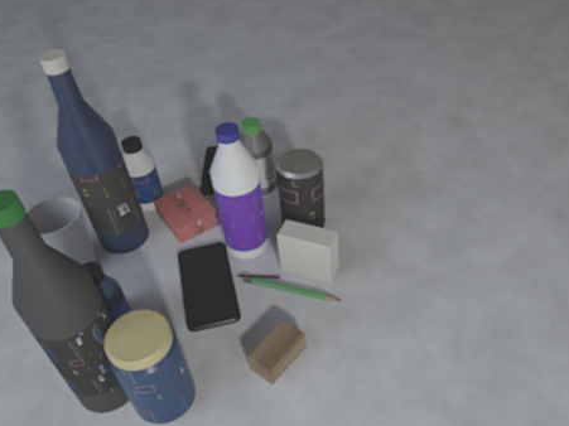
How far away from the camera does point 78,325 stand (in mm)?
538

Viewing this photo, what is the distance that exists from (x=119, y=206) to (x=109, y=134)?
0.106 m

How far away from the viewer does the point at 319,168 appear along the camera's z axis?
2.484ft

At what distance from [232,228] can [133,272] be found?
16.7 centimetres

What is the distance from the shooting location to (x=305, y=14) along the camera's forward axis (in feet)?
4.609

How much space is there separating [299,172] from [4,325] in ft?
1.496

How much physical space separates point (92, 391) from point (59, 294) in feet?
0.504

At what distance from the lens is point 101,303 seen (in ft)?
1.871

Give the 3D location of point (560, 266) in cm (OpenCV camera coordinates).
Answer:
(37.7, 7.3, 75.0)

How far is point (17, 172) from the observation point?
1.011 meters

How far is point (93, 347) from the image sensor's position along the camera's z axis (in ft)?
1.858

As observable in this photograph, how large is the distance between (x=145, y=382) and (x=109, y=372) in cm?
6.8

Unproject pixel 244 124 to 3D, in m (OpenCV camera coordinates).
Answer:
(-0.061, -0.134, 0.844)

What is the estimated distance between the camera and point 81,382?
0.592m

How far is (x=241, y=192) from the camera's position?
72.2cm

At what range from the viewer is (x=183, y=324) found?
2.385 feet

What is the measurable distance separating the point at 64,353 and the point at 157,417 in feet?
0.426

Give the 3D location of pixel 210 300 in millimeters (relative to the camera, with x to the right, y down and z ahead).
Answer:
(-101, 119, 743)
